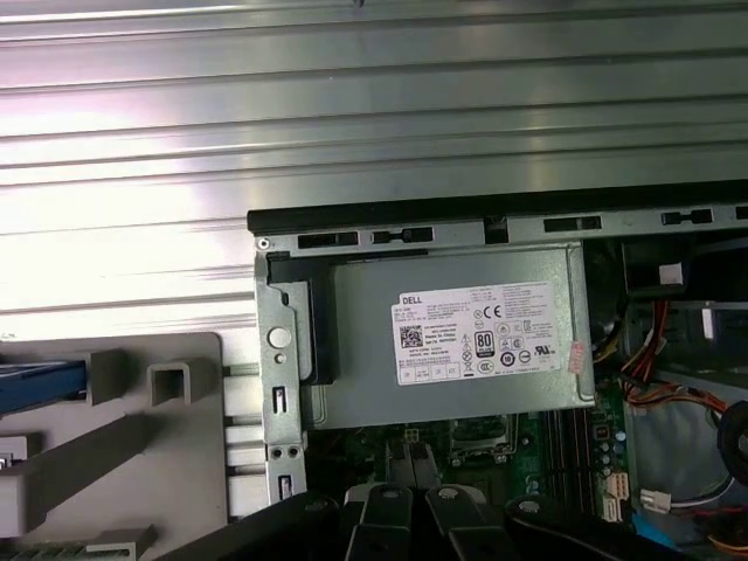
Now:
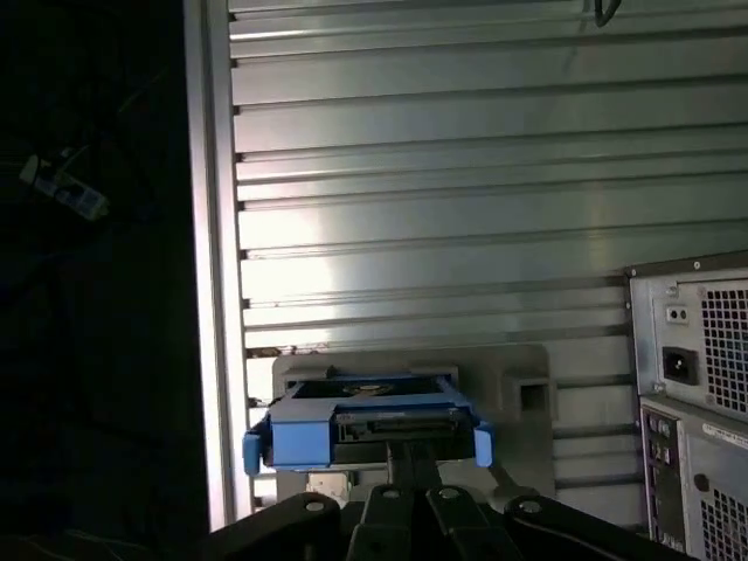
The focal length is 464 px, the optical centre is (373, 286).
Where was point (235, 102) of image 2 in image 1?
out of view
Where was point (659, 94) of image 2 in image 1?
[342, 82]
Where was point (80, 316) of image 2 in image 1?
out of view
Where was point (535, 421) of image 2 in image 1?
[206, 408]
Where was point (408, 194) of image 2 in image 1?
[87, 183]
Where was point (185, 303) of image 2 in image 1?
hidden
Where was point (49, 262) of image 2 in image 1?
out of view
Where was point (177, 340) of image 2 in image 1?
hidden
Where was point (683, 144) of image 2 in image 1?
[364, 131]
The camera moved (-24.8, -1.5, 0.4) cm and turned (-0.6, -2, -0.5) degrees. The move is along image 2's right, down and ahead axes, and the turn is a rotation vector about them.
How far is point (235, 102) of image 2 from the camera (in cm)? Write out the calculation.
Match in image 1: out of view, so can't triangulate
Depth by eye ≈ 37.8 cm
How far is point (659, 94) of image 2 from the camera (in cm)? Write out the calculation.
Match in image 1: (342, 82)
Lens distortion: small
Corrected for the turn = (342, 82) rotated by (0.6, 2, 0.5) degrees = (360, 76)
Disparity in x = 360 − 659 = -299 px
Pixels from centre = 360 − 373 = -13 px
Depth = (focal length × move right − pixels from centre × move ahead) ÷ disparity = (464 × (-24.8) − (-13) × 0.4) ÷ (-299) = (-11507.2 − (-5.2)) ÷ (-299) = -11502 ÷ (-299) = 38.5 cm
